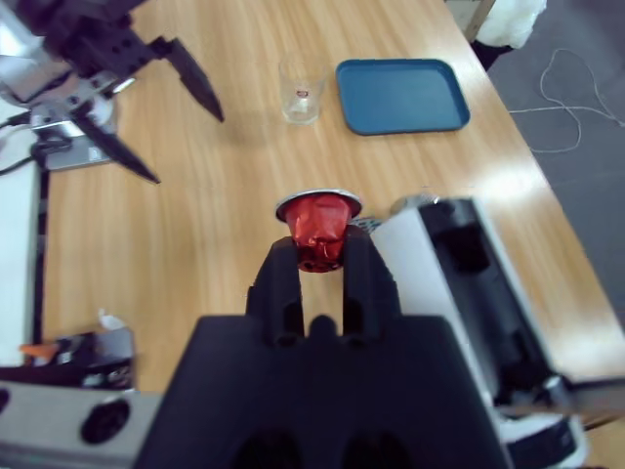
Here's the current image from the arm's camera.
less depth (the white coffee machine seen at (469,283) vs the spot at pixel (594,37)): the white coffee machine seen at (469,283)
